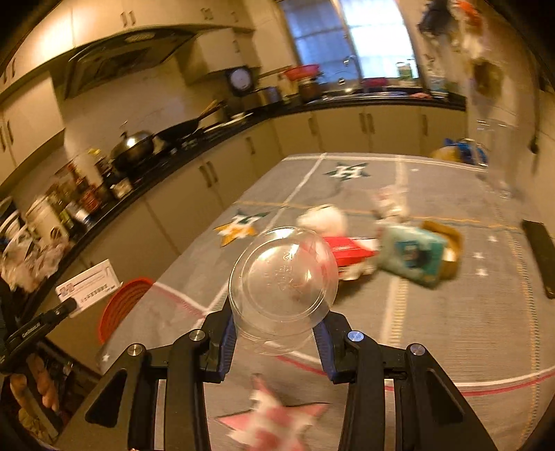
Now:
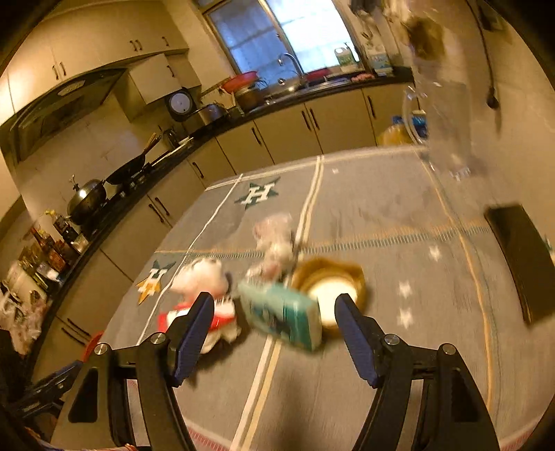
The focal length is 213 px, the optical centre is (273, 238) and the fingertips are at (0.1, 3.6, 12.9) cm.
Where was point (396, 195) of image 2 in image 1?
[463, 197]
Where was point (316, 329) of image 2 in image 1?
[440, 266]
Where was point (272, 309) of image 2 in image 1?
[419, 240]
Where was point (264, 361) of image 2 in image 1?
[394, 292]
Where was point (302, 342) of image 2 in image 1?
[432, 275]
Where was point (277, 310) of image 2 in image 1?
[425, 241]
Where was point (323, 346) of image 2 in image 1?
[438, 284]
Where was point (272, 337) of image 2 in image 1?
[397, 275]
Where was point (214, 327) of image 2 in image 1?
[361, 259]
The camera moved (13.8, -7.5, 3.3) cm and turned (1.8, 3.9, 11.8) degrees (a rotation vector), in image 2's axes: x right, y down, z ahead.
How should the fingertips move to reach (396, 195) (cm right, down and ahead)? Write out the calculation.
Match in image 1: (463, 197)
Lens distortion: too large to triangulate
Depth ≈ 26.4 cm
Right of the camera ≈ 17.7 cm
Down from the camera ≈ -6.3 cm
From the fingertips = (right, down, depth) − fingertips = (17.7, -6.3, 26.4) − (0.1, 3.6, 12.9) = (17.6, -9.9, 13.5) cm
Would closing now pinch that exact spot? no
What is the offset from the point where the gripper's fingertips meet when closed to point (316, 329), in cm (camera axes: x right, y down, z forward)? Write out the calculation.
Match in image 1: (440, 266)
Lens distortion: too large to triangulate
Depth ≈ 15.2 cm
Right of the camera ≈ 3.4 cm
Down from the camera ≈ 7.0 cm
From the fingertips = (right, down, depth) − fingertips = (3.4, 7.0, 15.2) − (0.1, 3.6, 12.9) = (3.3, 3.4, 2.3) cm
Would closing now pinch that exact spot? no
